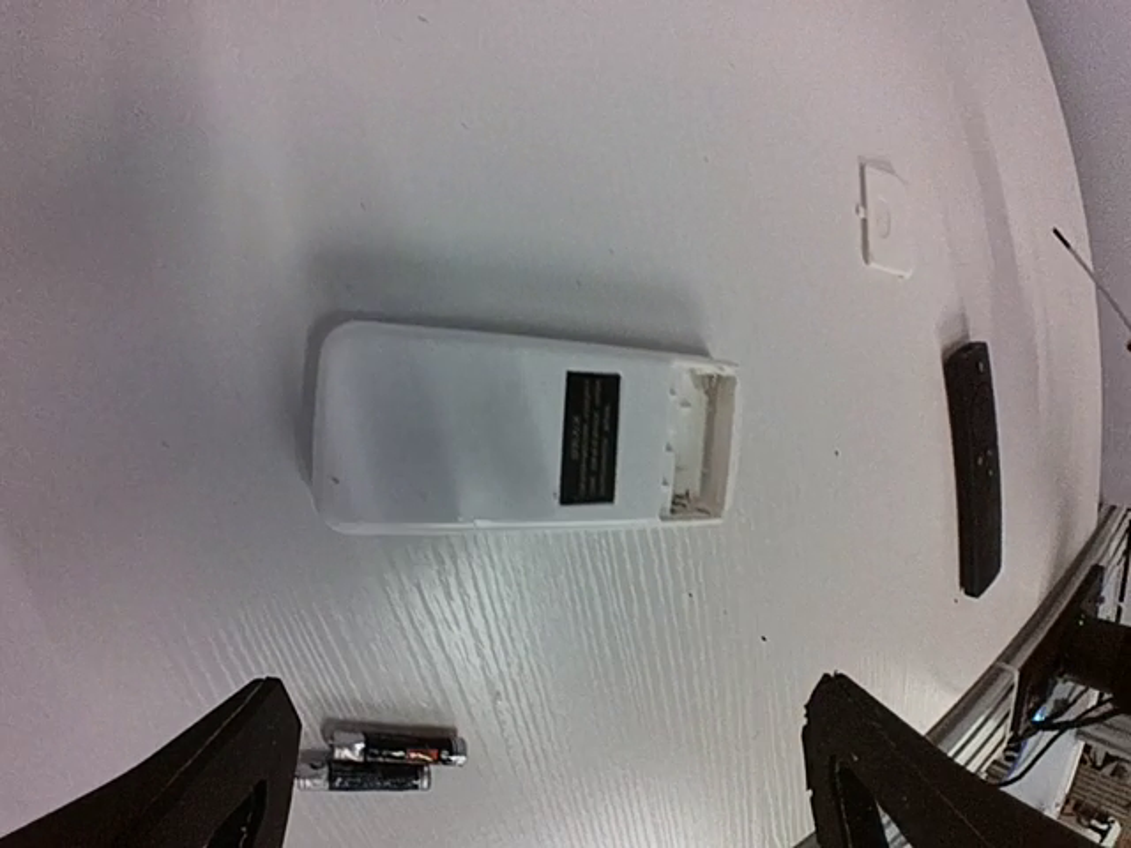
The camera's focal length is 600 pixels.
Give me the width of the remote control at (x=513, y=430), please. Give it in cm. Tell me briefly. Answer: roughly 5.1 centimeters
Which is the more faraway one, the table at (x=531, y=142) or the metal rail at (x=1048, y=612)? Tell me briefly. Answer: the metal rail
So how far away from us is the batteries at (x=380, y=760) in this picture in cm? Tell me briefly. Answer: Approximately 15.8 centimeters.
